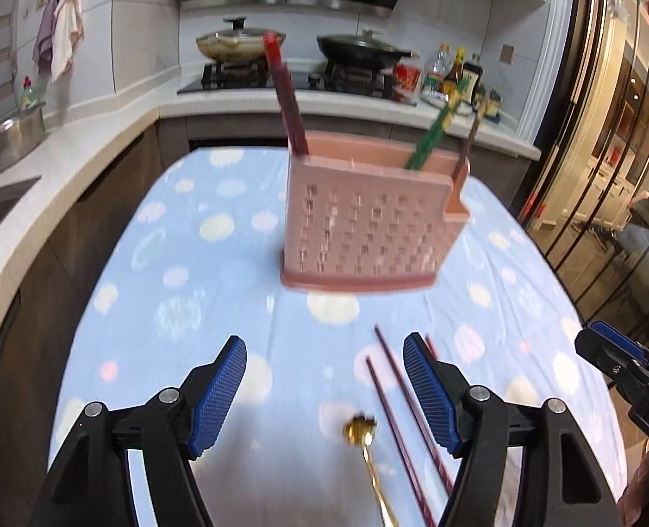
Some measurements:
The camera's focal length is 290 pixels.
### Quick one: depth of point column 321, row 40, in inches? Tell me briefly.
Looks like 30.1 in.

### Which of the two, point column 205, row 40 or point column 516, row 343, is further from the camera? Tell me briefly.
The farther one is point column 205, row 40.

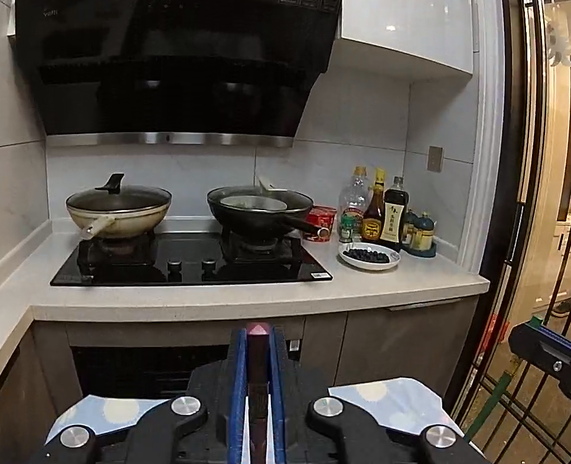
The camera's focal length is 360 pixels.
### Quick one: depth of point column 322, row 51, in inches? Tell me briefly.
Looks like 37.0 in.

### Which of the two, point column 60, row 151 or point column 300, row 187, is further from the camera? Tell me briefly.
The farther one is point column 300, row 187.

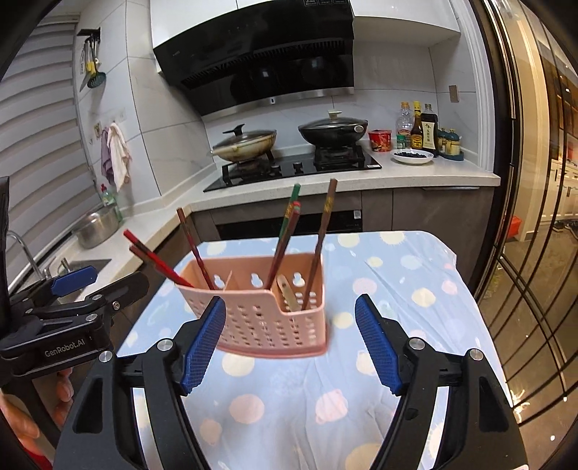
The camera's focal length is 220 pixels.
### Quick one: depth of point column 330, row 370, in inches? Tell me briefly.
Looks like 10.8 in.

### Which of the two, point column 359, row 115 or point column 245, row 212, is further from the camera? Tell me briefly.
The farther one is point column 359, row 115.

